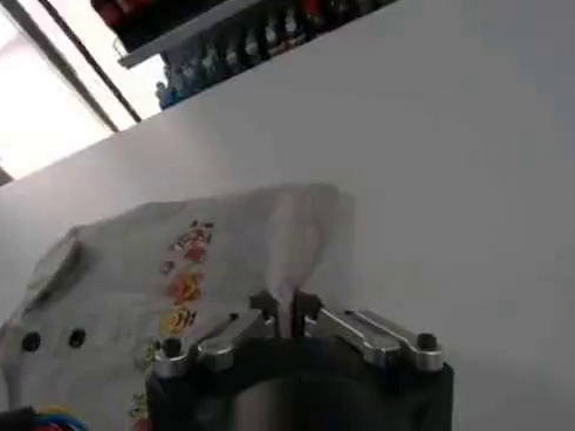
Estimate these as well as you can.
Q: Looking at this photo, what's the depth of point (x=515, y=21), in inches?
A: About 11.3 inches from the camera.
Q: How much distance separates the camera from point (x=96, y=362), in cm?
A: About 25.1 centimeters.
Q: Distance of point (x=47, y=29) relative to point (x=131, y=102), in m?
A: Just about 0.492 meters.
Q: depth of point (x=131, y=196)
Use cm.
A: Estimated at 38.6 centimeters.
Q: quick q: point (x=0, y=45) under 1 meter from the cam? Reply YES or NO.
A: NO.
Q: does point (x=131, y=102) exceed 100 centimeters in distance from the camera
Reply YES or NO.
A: YES.
